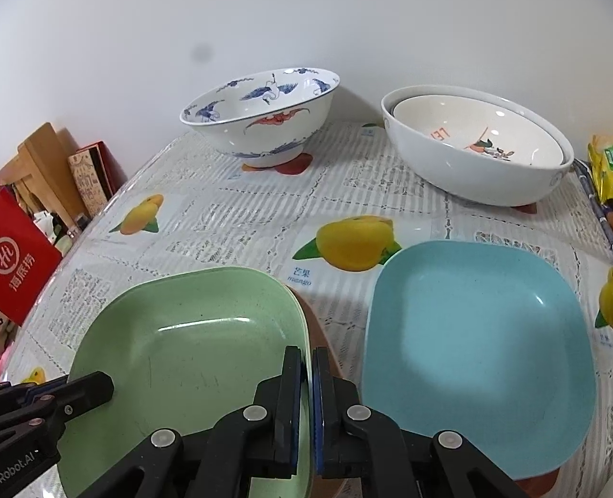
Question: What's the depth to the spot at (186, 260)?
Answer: 235 mm

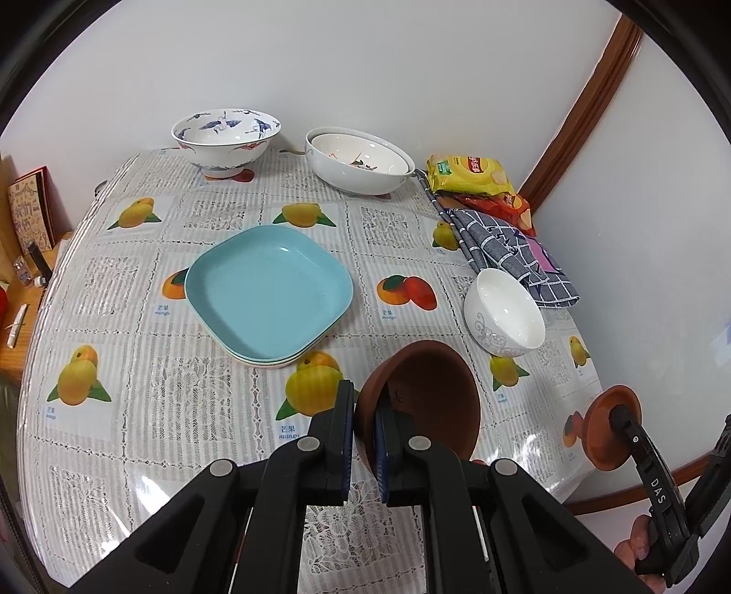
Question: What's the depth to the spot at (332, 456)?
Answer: 74 mm

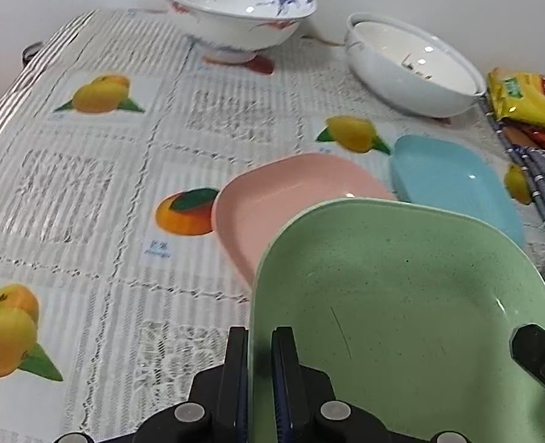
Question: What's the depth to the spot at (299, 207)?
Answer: 279 mm

